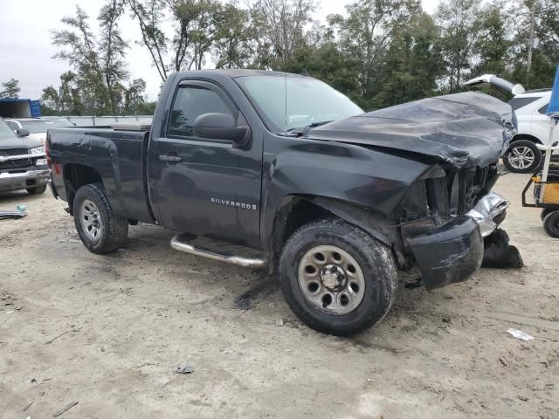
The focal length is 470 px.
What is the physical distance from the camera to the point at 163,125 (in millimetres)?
4336

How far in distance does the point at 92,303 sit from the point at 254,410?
2122 mm

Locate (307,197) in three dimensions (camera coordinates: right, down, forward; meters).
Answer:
(0.20, -0.08, 3.36)

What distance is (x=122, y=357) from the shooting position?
3189 millimetres

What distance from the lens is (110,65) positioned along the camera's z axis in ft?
114

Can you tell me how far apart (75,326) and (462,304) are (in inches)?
123

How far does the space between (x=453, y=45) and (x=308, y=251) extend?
2188cm

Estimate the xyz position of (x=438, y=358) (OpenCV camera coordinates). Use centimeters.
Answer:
(104, 98, 309)

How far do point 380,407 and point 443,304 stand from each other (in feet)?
5.08

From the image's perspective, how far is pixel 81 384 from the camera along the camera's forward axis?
114 inches

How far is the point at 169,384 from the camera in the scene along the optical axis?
9.43ft

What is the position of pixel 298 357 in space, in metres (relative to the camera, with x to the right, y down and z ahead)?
(0.13, 0.99, 3.13)

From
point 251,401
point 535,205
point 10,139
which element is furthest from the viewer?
point 10,139

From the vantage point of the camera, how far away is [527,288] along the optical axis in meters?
4.15

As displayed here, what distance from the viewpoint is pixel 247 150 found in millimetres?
3660

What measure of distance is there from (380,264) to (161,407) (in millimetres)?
1592

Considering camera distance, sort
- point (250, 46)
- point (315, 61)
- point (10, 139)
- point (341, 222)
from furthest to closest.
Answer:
point (250, 46), point (315, 61), point (10, 139), point (341, 222)

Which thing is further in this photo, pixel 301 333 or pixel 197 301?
pixel 197 301

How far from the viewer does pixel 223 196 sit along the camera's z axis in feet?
12.6

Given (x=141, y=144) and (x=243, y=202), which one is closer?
(x=243, y=202)

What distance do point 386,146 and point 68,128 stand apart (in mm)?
3985

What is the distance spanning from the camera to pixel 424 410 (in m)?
2.57

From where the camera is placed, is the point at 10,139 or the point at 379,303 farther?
the point at 10,139
